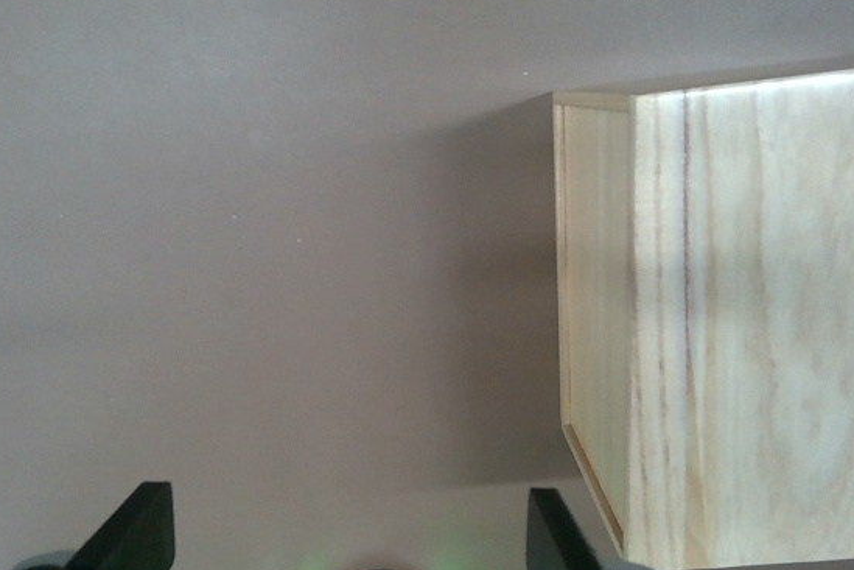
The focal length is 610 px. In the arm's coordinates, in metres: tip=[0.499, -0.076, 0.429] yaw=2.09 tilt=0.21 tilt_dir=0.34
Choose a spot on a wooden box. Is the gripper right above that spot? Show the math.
Wooden box: at (721, 206)
Where the gripper would land: (394, 229)
Gap right in the picture ≈ 0.201 m
Gap up in the picture ≈ 0.051 m
Picture right, in the arm's axes = (cos(yaw), sin(yaw)) = (cos(2.09), sin(2.09)) = (-0.496, 0.868)
Picture up, in the arm's axes = (-sin(yaw), cos(yaw)) = (-0.868, -0.496)
Move = gap right · picture right + gap up · picture up = 0.201 · (-0.496, 0.868) + 0.051 · (-0.868, -0.496) = (-0.144, 0.149) m
New position = tip + move = (0.499, -0.076) + (-0.144, 0.149) = (0.355, 0.073) m
Distance to move = √((-0.144)² + 0.149²) = 0.207 m
Lined up (within 0.02 m)? 0.207 ≥ 0.02, so no
